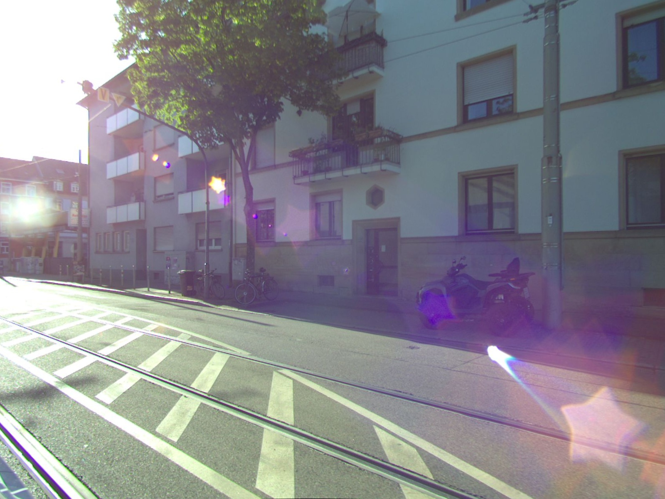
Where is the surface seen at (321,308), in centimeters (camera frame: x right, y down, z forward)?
(-34, 177, 1277)

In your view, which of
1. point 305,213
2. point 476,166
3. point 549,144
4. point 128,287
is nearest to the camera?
point 549,144

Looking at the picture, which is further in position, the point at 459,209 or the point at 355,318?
the point at 459,209

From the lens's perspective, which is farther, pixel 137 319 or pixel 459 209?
pixel 459 209

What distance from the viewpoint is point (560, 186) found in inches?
339

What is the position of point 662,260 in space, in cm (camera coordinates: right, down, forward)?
(698, 24, 912)

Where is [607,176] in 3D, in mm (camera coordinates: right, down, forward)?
(6269, -1617, 9767)

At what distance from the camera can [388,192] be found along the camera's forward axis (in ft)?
43.9

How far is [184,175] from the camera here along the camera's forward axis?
2117 centimetres

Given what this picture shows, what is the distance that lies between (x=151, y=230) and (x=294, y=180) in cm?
1151

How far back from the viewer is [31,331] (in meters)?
8.50

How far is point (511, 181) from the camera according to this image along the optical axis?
1167cm

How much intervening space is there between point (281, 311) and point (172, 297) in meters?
5.59

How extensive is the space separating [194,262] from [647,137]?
17.9 metres

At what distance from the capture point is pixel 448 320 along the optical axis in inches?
343

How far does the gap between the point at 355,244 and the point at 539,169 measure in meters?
5.97

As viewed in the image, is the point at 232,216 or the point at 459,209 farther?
the point at 232,216

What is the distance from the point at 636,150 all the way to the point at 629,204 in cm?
116

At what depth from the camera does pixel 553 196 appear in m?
10.4

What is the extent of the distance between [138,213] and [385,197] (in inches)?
649

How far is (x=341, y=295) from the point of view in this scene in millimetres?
14537

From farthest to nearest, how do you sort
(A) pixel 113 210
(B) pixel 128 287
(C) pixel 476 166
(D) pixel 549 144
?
(A) pixel 113 210, (B) pixel 128 287, (C) pixel 476 166, (D) pixel 549 144

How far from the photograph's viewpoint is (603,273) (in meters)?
9.77
